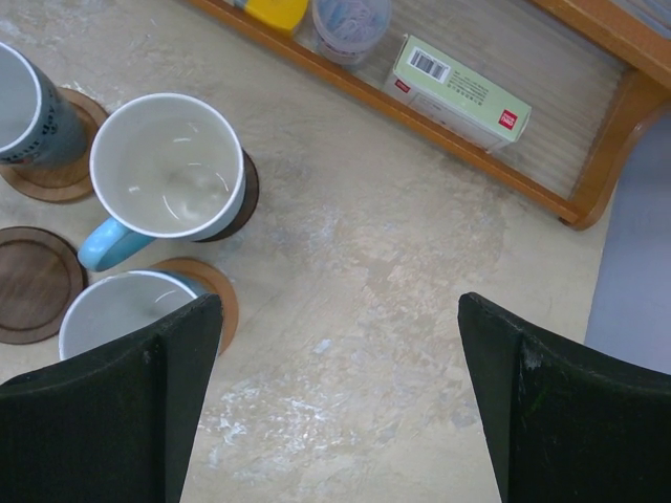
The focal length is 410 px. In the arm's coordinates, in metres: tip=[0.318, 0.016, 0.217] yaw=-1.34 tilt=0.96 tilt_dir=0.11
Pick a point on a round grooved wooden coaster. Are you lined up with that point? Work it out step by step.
Round grooved wooden coaster: pixel (190, 267)
Going straight down, the gripper lands at: (303, 289)
Offset right in the picture ≈ -0.091 m
Offset up in the picture ≈ 0.018 m
Picture right, in the arm's axes = (cos(yaw), sin(yaw)) = (cos(-1.34), sin(-1.34)) = (0.229, -0.973)
Picture up, in the arm's axes = (-sin(yaw), cos(yaw)) = (0.973, 0.229)
Move = offset right × picture right + offset up × picture up = -0.091 × (0.229, -0.973) + 0.018 × (0.973, 0.229) = (-0.003, 0.093) m
New position = tip + move = (0.318, 0.016) + (-0.003, 0.093) = (0.315, 0.109) m
Distance to move = √((-0.003)² + 0.093²) = 0.093 m
Lined up (within 0.02 m)? 0.093 ≥ 0.02, so no
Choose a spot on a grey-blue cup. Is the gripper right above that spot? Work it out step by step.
Grey-blue cup: pixel (43, 133)
Going straight down, the gripper lands at: (303, 289)
Offset right in the picture ≈ -0.162 m
Offset up in the picture ≈ 0.097 m
Picture right, in the arm's axes = (cos(yaw), sin(yaw)) = (cos(-1.34), sin(-1.34)) = (0.229, -0.973)
Picture up, in the arm's axes = (-sin(yaw), cos(yaw)) = (0.973, 0.229)
Move = offset right × picture right + offset up × picture up = -0.162 × (0.229, -0.973) + 0.097 × (0.973, 0.229) = (0.057, 0.180) m
New position = tip + move = (0.318, 0.016) + (0.057, 0.180) = (0.375, 0.196) m
Distance to move = √(0.057² + 0.180²) = 0.189 m
Lined up (within 0.02 m)? 0.189 ≥ 0.02, so no
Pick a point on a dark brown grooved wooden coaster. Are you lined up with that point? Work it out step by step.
Dark brown grooved wooden coaster: pixel (43, 277)
Going straight down, the gripper lands at: (303, 289)
Offset right in the picture ≈ -0.201 m
Offset up in the picture ≈ 0.011 m
Picture right, in the arm's axes = (cos(yaw), sin(yaw)) = (cos(-1.34), sin(-1.34)) = (0.229, -0.973)
Picture up, in the arm's axes = (-sin(yaw), cos(yaw)) = (0.973, 0.229)
Move = offset right × picture right + offset up × picture up = -0.201 × (0.229, -0.973) + 0.011 × (0.973, 0.229) = (-0.035, 0.198) m
New position = tip + move = (0.318, 0.016) + (-0.035, 0.198) = (0.283, 0.214) m
Distance to move = √((-0.035)² + 0.198²) = 0.201 m
Lined up (within 0.02 m)? 0.201 ≥ 0.02, so no
